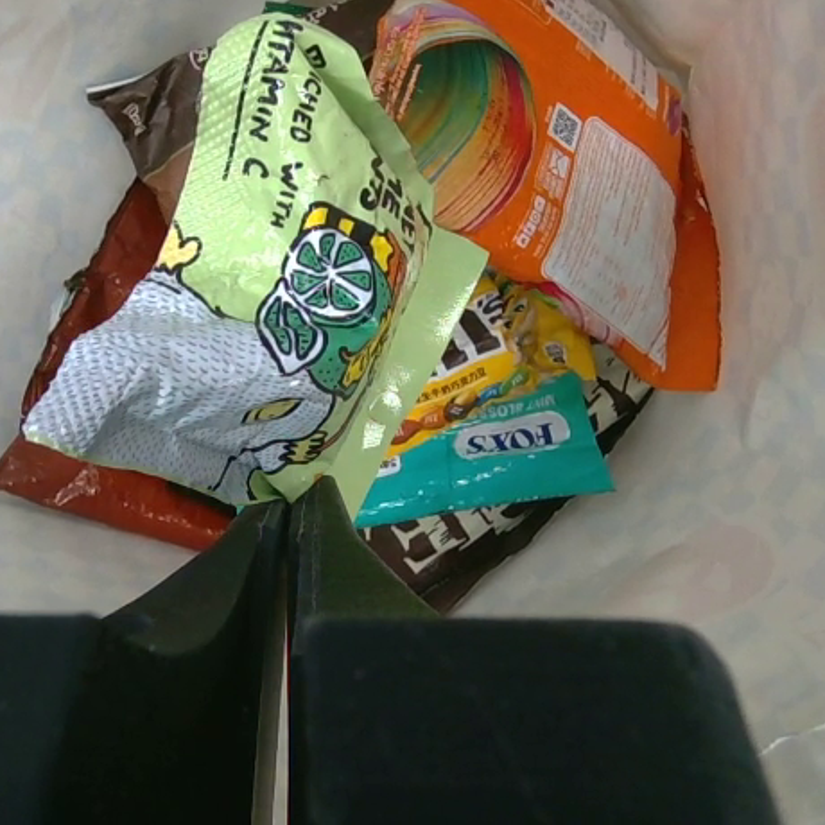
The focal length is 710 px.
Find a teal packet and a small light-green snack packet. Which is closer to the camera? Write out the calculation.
Teal packet: at (528, 449), depth ≈ 26.0 cm
Small light-green snack packet: at (269, 357), depth ≈ 10.8 cm
Compare the depths: 10.8 < 26.0
Answer: small light-green snack packet
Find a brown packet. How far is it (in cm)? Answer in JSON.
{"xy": [153, 108], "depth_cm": 27.6}
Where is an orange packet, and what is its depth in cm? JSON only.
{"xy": [540, 121], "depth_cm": 21.4}
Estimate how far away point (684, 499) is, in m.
0.227
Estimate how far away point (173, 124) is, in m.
0.275
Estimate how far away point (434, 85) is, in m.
0.203
